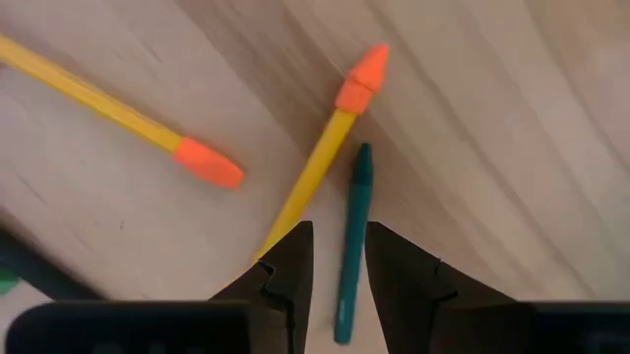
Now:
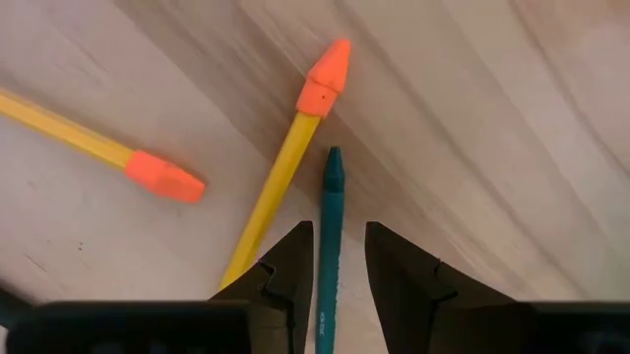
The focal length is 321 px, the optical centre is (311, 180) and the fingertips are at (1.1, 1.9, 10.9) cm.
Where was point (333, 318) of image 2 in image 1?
[353, 305]
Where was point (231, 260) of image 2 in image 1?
[263, 244]
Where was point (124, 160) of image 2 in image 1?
[173, 146]
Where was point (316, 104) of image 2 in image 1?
[354, 102]
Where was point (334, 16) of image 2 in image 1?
[374, 23]
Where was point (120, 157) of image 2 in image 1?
[170, 143]
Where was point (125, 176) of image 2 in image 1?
[173, 161]
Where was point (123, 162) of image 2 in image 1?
[172, 147]
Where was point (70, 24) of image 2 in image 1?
[133, 19]
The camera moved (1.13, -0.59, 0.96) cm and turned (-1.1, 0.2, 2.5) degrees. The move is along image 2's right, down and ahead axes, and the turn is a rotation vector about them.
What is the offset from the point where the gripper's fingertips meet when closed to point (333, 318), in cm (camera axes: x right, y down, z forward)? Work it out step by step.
Match in image 1: (353, 305)
Lens distortion: small
Corrected for the turn = (353, 305) rotated by (1.1, -0.2, -2.5) degrees = (357, 296)
Shift in x = 357 - 333 = 24 px
Pixels from centre = 357 - 311 = 46 px
Depth = (focal length * move right - pixels from centre * move ahead) / shift = (321 * 1.13 - 46 * 0.96) / 24 = (362.73 - 44.16) / 24 = 318.57 / 24 = 13.3 cm
Right of the camera = (x - centre x) * depth / focal length = (333 - 311) * 13.3 / 321 = 0.9 cm
Down from the camera = (y - centre y) * depth / focal length = (318 - 180) * 13.3 / 321 = 5.7 cm
Offset = (right, down, depth) - fingertips = (0.9, 5.7, 13.3) - (1.1, 1.9, 10.9) = (-0.2, 3.8, 2.4) cm
If I closed now, would that point be between the fingertips? no
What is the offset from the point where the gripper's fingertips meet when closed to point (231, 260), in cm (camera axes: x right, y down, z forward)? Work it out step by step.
Match in image 1: (263, 244)
Lens distortion: small
Corrected for the turn = (263, 244) rotated by (1.1, -0.2, -2.5) degrees = (265, 240)
Shift in x = 265 - 231 = 34 px
Pixels from centre = 265 - 311 = -46 px
Depth = (focal length * move right - pixels from centre * move ahead) / shift = (321 * 1.13 - (-46) * 0.96) / 34 = (362.73 - (-44.16)) / 34 = 406.89 / 34 = 12.0 cm
Right of the camera = (x - centre x) * depth / focal length = (231 - 311) * 12.0 / 321 = -3.0 cm
Down from the camera = (y - centre y) * depth / focal length = (260 - 180) * 12.0 / 321 = 3.0 cm
Offset = (right, down, depth) - fingertips = (-3.0, 3.0, 12.0) - (1.1, 1.9, 10.9) = (-4.1, 1.1, 1.1) cm
If I closed now, would that point be between the fingertips? maybe
